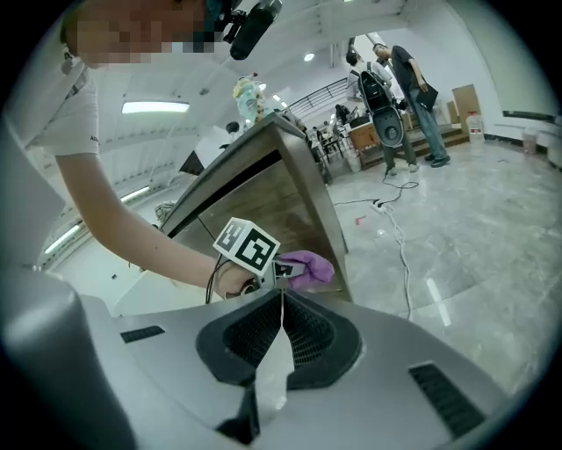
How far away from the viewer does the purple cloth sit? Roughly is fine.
295 mm
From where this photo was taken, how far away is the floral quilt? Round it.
Floral quilt not found
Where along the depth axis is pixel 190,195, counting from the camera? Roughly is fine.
386 mm
